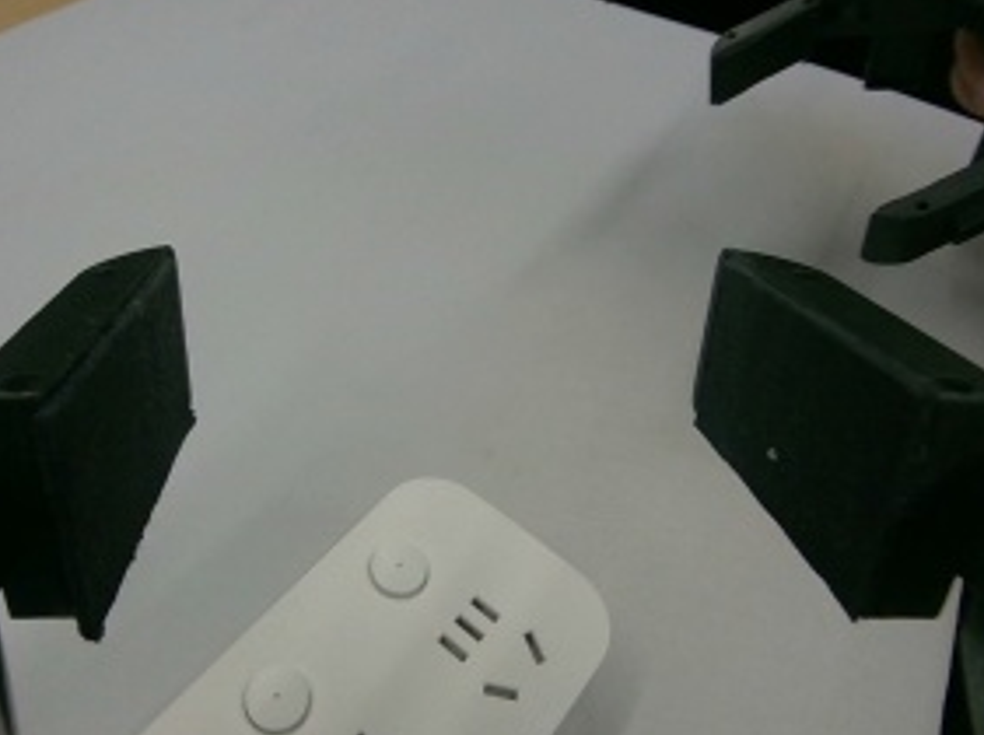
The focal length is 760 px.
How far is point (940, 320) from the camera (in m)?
0.31
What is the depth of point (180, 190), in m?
0.35
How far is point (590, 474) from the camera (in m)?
0.25
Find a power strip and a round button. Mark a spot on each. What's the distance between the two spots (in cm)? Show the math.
Power strip: at (428, 649), depth ≈ 18.2 cm
Round button: at (278, 691), depth ≈ 17.3 cm
Difference in the image plane ≈ 3.5 cm
Depth difference = 18.2 - 17.3 = 0.9 cm
Straight-line distance = √(difference in the image plane² + depth difference²) = √(3.5² + 0.9²) = 3.6 cm
